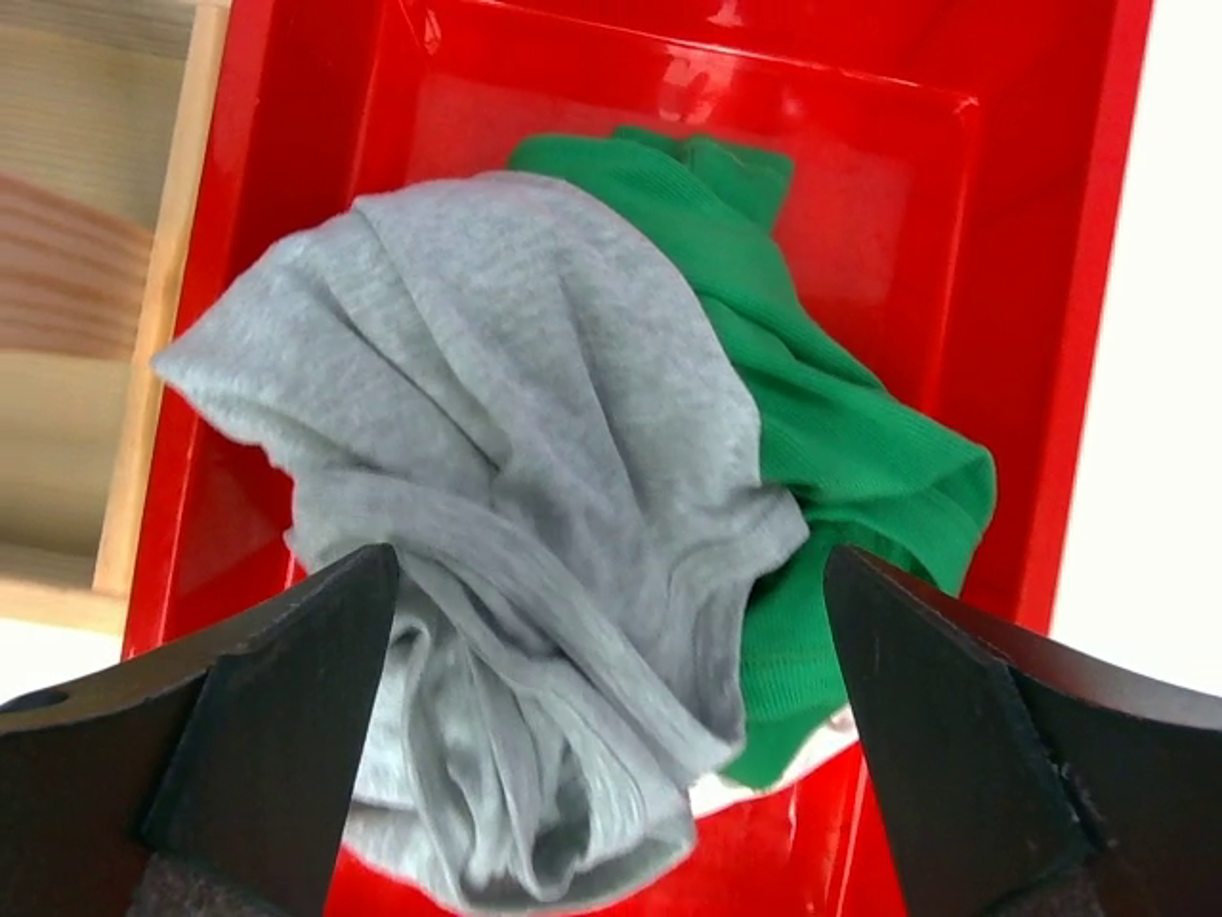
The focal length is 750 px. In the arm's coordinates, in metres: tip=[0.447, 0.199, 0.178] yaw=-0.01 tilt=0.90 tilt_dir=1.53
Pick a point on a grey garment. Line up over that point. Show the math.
Grey garment: pixel (516, 421)
Where the gripper would land: (606, 548)
Gap right in the picture: about -0.021 m
Gap up in the picture: about 0.031 m
Picture right, in the arm's axes = (cos(yaw), sin(yaw)) = (cos(-0.01), sin(-0.01)) = (1.000, -0.010)
Picture up, in the arm's axes = (-sin(yaw), cos(yaw)) = (0.010, 1.000)
Move = gap right * picture right + gap up * picture up = -0.021 * (1.000, -0.010) + 0.031 * (0.010, 1.000) = (-0.021, 0.031) m
New position = tip + move = (0.447, 0.199) + (-0.021, 0.031) = (0.426, 0.230) m
Length of the move = sqrt((-0.021)^2 + 0.031^2) = 0.037 m
Lined up already (within 0.02 m)? 0.037 >= 0.02, so no
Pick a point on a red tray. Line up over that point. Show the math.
Red tray: pixel (879, 211)
Where the gripper would land: (606, 548)
Gap right in the picture: about 0.118 m
Gap up in the picture: about 0.131 m
Picture right, in the arm's axes = (cos(yaw), sin(yaw)) = (cos(-0.01), sin(-0.01)) = (1.000, -0.010)
Picture up, in the arm's axes = (-sin(yaw), cos(yaw)) = (0.010, 1.000)
Move = gap right * picture right + gap up * picture up = 0.118 * (1.000, -0.010) + 0.131 * (0.010, 1.000) = (0.119, 0.130) m
New position = tip + move = (0.447, 0.199) + (0.119, 0.130) = (0.566, 0.329) m
Length of the move = sqrt(0.119^2 + 0.130^2) = 0.176 m
Lined up already (within 0.02 m)? 0.176 >= 0.02, so no
